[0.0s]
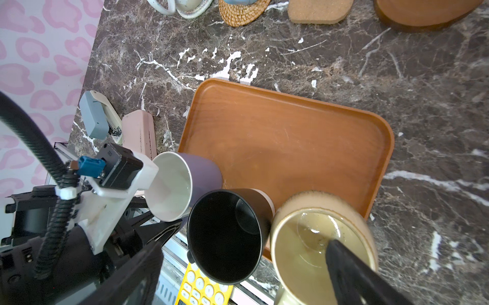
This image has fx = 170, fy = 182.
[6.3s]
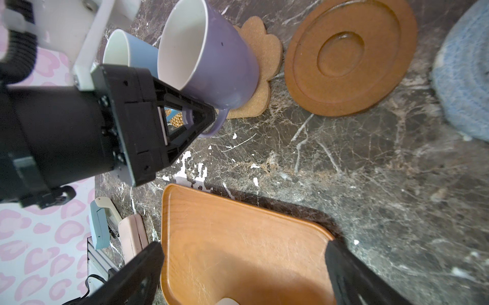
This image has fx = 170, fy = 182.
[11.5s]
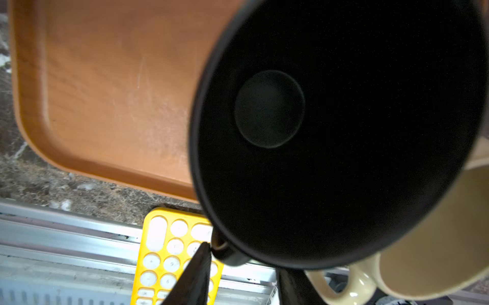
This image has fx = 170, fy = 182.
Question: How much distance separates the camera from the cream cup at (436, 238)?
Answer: ~4.5 inches

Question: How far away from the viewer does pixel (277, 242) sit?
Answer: ~2.6 inches

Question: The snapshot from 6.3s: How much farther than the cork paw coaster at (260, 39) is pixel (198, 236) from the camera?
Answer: ~2.9 inches

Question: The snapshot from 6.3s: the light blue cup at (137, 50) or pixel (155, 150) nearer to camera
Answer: pixel (155, 150)

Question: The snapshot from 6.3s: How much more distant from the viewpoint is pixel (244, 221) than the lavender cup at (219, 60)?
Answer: ~3.3 inches

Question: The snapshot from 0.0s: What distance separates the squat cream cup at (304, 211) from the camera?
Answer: ~6.2 inches

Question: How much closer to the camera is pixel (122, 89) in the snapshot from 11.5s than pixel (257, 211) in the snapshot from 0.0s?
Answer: 1.6 inches

